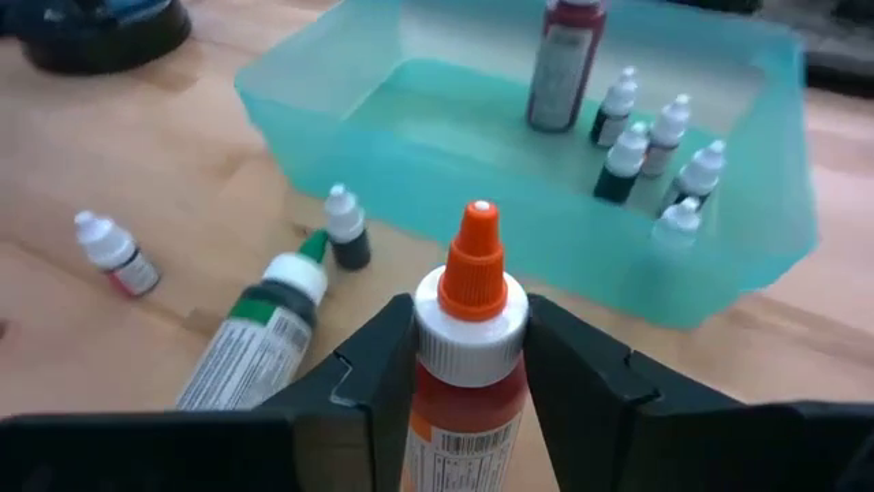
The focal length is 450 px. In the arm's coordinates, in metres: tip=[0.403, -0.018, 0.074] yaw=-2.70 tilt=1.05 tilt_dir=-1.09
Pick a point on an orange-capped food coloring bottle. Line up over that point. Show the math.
Orange-capped food coloring bottle: at (469, 299)
Spot straight below the gripper: (480, 321)
Gap right in the picture ≈ -0.002 m
Gap up in the picture ≈ -0.005 m (as if seen from straight overhead; perspective puts the point's pixel above the landing spot)
Picture right, in the arm's axes = (cos(yaw), sin(yaw)) = (cos(-2.70), sin(-2.70)) = (-0.904, -0.427)
Picture up, in the arm's axes = (-sin(yaw), cos(yaw)) = (0.427, -0.904)
Move = gap right × picture right + gap up × picture up = -0.002 × (-0.904, -0.427) + (-0.005) × (0.427, -0.904) = (0.000, 0.005) m
Target = tip + move = (0.403, -0.018) + (0.000, 0.005) = (0.403, -0.013) m
Length of the move = √(0.000² + 0.005²) = 0.005 m
Already lined up (within 0.02 m)? 0.005 < 0.02, so yes
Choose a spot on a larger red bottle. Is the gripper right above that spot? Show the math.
Larger red bottle: at (551, 120)
Spot straight below the gripper: (480, 321)
Gap right in the picture ≈ 0.057 m
Gap up in the picture ≈ 0.192 m
Picture right, in the arm's axes = (cos(yaw), sin(yaw)) = (cos(-2.70), sin(-2.70)) = (-0.904, -0.427)
Picture up, in the arm's axes = (-sin(yaw), cos(yaw)) = (0.427, -0.904)
Move = gap right × picture right + gap up × picture up = 0.057 × (-0.904, -0.427) + 0.192 × (0.427, -0.904) = (0.030, -0.198) m
Target = tip + move = (0.403, -0.018) + (0.030, -0.198) = (0.433, -0.216) m
Length of the move = √(0.030² + (-0.198)²) = 0.200 m
Lined up (within 0.02 m)? 0.200 ≥ 0.02, so no
